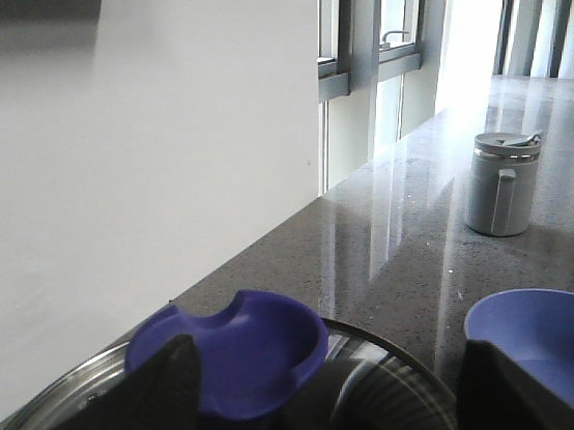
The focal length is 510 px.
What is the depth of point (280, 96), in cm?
65.6
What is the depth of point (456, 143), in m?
1.148
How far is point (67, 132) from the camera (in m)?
0.388
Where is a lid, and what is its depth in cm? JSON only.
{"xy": [500, 144], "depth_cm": 68.3}
